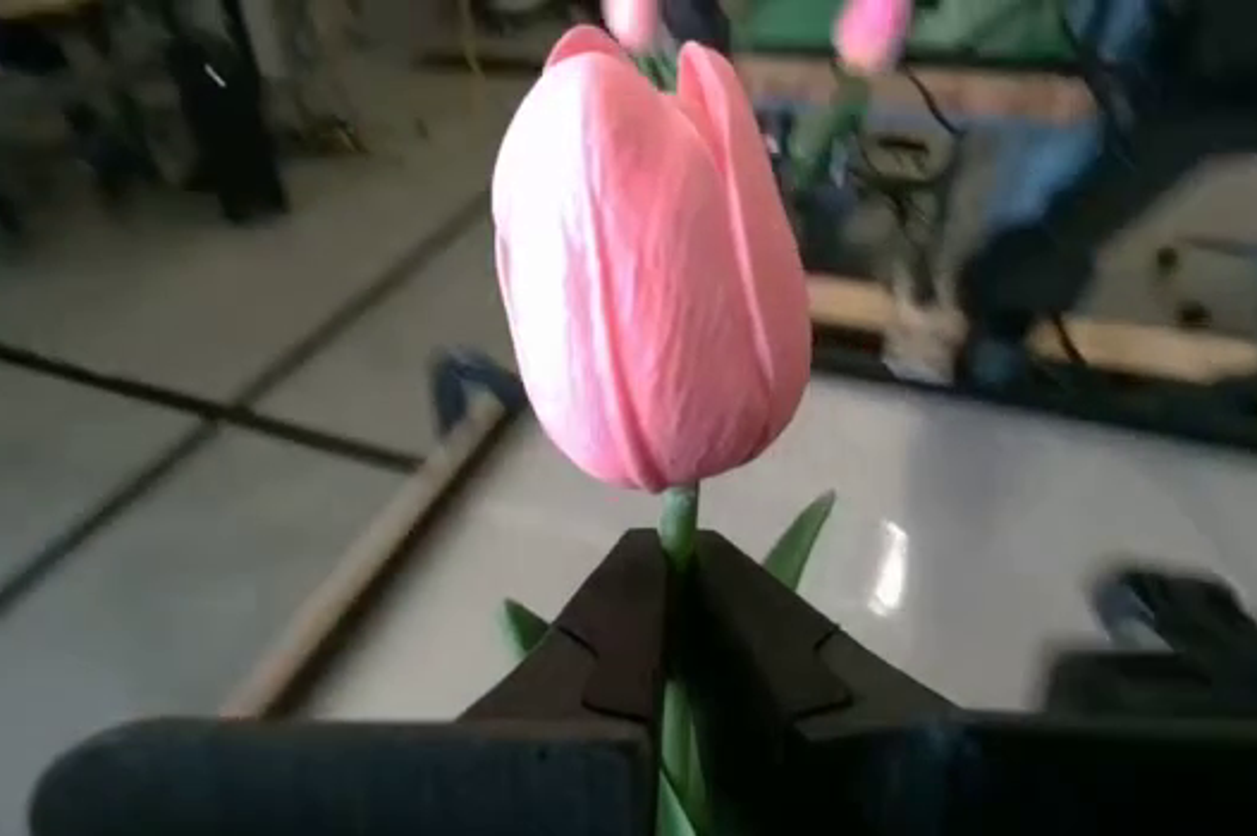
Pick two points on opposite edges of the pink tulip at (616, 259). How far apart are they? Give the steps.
Physical size: about 3.3 cm
Opposite edges: (503, 287), (784, 219)
Size in the image = sqrt((784 - 503)^2 + (287 - 219)^2) = 289 px
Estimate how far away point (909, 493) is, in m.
0.575
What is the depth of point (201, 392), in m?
2.206
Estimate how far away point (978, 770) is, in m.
0.035
